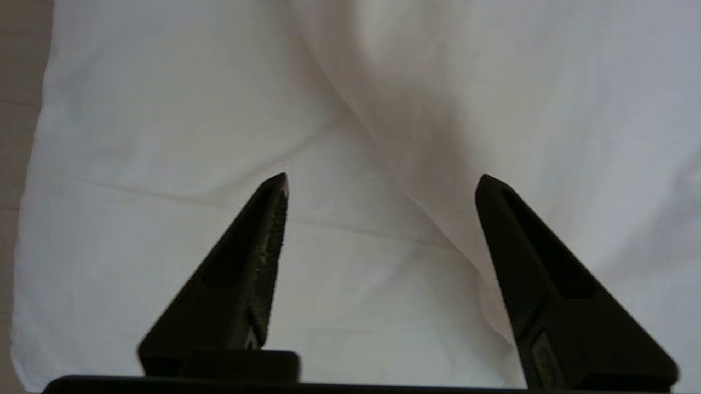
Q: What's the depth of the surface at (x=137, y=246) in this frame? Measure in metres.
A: 0.203
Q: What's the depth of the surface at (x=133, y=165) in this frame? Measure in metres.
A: 0.203
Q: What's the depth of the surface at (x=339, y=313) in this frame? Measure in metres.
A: 0.235
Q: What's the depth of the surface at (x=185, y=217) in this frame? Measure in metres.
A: 0.207
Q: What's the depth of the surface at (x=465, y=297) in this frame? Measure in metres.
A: 0.261
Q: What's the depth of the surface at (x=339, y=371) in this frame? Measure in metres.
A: 0.245
